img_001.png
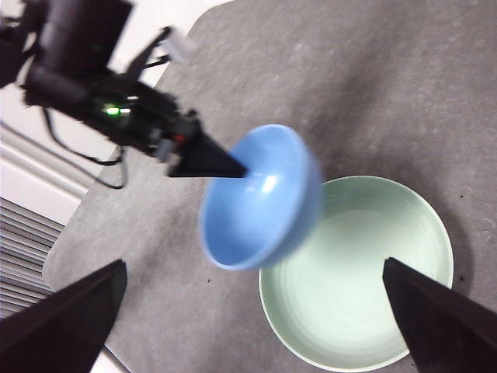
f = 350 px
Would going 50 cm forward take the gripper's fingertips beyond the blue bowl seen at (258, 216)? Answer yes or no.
Yes
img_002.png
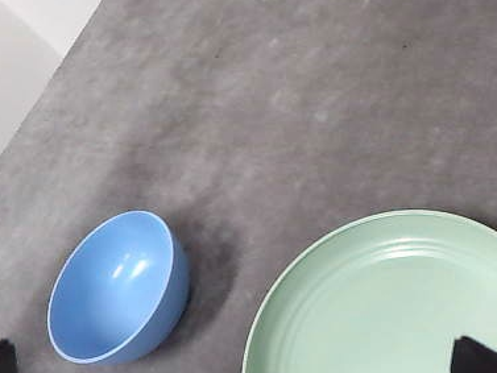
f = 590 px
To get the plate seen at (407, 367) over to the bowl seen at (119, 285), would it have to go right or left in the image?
Left
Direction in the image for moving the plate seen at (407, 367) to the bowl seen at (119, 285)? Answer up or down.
Up
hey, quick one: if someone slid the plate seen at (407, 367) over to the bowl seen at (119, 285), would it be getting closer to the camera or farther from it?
Farther
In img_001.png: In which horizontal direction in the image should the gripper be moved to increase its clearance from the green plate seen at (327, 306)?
Left
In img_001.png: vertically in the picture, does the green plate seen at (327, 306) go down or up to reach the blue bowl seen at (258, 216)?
Up
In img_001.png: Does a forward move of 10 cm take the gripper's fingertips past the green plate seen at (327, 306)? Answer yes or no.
No
